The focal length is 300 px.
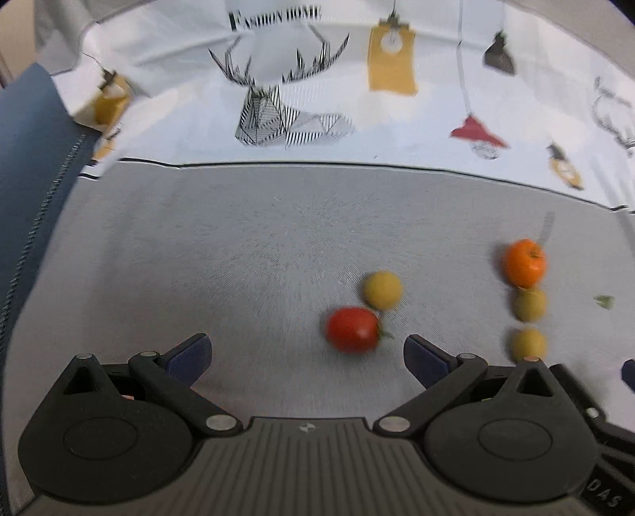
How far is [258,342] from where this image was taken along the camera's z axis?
0.629ft

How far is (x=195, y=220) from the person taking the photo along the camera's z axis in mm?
237

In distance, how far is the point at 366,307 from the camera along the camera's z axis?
201 millimetres

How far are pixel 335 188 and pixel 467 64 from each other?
0.283 meters

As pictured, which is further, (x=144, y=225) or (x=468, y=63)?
(x=468, y=63)

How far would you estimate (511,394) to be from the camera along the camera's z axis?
62 millimetres

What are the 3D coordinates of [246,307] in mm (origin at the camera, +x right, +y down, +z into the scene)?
(-45, 30, 203)

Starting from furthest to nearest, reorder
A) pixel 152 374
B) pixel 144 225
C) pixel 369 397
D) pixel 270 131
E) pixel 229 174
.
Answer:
pixel 270 131 → pixel 229 174 → pixel 144 225 → pixel 369 397 → pixel 152 374

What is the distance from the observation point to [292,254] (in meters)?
0.221

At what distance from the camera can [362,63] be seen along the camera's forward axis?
303mm

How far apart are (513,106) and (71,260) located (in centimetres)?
54.6

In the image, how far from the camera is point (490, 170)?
256 millimetres

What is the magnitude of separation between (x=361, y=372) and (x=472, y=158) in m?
0.242

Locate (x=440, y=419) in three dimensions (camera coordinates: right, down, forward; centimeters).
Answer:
(3.1, 3.7, 5.9)

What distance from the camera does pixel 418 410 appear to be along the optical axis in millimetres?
65

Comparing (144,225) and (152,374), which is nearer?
(152,374)

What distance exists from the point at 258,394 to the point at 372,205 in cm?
17.0

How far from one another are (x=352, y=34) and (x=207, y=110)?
199mm

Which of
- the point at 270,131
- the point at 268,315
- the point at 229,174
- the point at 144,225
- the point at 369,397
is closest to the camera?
the point at 369,397

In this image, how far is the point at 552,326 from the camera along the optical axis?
180mm

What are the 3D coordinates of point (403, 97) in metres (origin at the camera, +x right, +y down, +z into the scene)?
(0.112, -0.201, 0.299)

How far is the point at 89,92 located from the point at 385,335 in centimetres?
40.5
